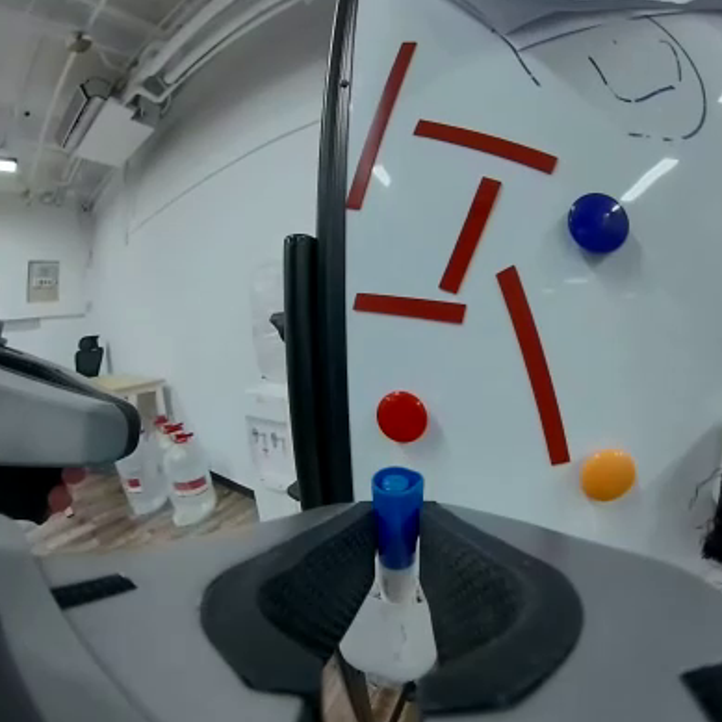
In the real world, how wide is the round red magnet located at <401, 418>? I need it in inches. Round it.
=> 1 inch
